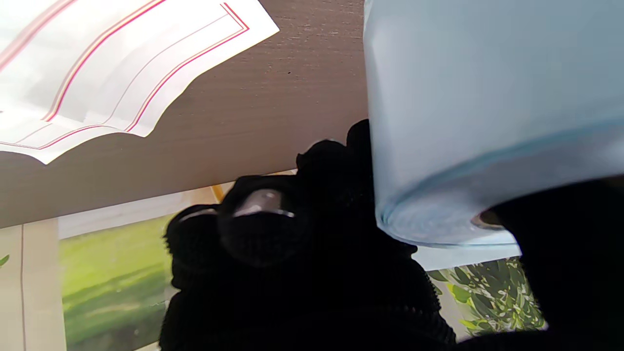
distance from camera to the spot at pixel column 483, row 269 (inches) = 22
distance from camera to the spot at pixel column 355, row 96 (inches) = 13
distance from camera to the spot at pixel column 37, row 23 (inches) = 5
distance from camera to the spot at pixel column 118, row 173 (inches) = 13
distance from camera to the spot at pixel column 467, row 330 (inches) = 19
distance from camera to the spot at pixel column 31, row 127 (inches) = 8
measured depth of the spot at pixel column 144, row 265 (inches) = 15
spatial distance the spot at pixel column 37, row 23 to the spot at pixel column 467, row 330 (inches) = 25
